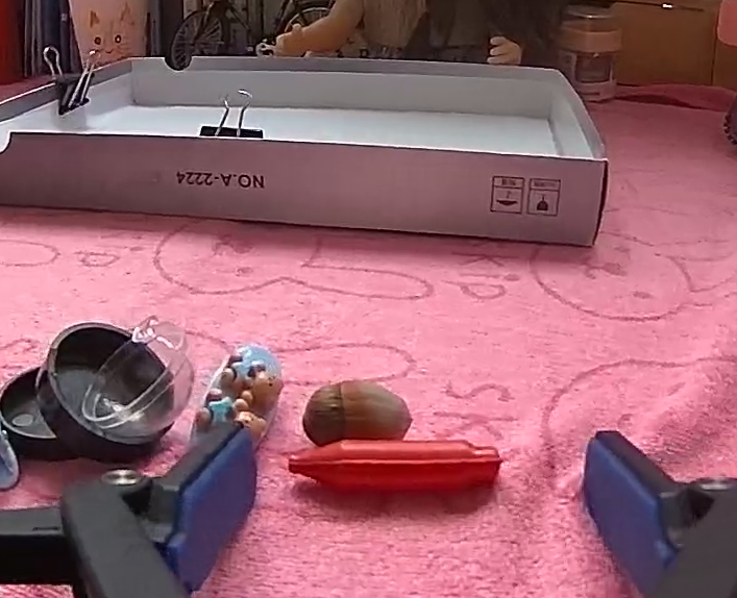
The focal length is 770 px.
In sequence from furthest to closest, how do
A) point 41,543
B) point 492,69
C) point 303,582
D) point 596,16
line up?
1. point 596,16
2. point 492,69
3. point 303,582
4. point 41,543

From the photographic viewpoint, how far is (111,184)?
0.317 meters

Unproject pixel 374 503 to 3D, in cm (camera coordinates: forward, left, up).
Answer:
(16.5, -0.1, -4.4)

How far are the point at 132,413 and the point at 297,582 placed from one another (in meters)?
0.055

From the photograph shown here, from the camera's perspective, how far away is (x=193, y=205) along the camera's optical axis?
0.315 metres

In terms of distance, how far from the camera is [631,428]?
0.618 ft

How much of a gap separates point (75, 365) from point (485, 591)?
4.20 inches

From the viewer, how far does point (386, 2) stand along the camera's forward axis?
1.814ft

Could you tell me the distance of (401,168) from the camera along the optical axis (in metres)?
0.296

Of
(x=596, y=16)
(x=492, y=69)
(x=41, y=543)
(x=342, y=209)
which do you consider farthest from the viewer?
(x=596, y=16)

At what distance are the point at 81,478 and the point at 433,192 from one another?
0.586 feet

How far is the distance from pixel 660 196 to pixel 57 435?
0.980 feet

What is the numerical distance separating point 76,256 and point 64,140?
0.205 feet

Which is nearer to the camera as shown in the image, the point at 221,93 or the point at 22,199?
the point at 22,199

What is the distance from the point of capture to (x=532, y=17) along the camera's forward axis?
0.509 m

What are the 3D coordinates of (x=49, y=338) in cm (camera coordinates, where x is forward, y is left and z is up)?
(22.6, 9.8, -1.3)

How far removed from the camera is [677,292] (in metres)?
0.261

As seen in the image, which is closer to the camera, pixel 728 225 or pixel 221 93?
pixel 728 225

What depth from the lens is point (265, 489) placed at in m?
0.169

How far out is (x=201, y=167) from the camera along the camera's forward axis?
30.6 centimetres

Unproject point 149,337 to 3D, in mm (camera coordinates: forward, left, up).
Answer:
(184, 53, -10)

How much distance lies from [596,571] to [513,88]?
39.9 cm

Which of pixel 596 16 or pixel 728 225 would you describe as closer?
pixel 728 225
